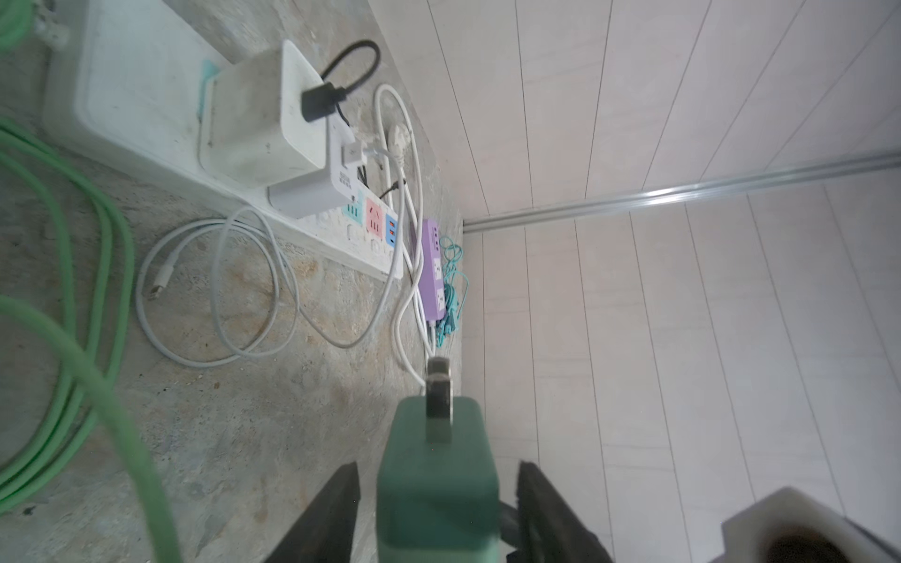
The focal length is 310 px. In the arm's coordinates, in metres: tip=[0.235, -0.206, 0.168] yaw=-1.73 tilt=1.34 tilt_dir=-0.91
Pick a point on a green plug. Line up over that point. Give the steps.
Green plug: at (439, 487)
Where the gripper would land: (97, 460)
Error right in the picture ≈ -0.022 m (measured in the arm's xy plane; from this camera angle, the point appears right of the landing spot)
Error up in the picture ≈ 0.003 m
Picture right, in the arm's axes = (cos(yaw), sin(yaw)) = (cos(-1.73), sin(-1.73)) = (-0.159, -0.987)
Picture up, in the arm's axes = (-sin(yaw), cos(yaw)) = (0.987, -0.159)
Move = error right × picture right + error up × picture up = -0.022 × (-0.159, -0.987) + 0.003 × (0.987, -0.159) = (0.006, 0.021) m
Target = tip + move = (0.235, -0.206) + (0.006, 0.021) = (0.241, -0.185) m
Distance to move = √(0.006² + 0.021²) = 0.022 m
Lined up already (within 0.02 m)? 0.022 ≥ 0.02, so no
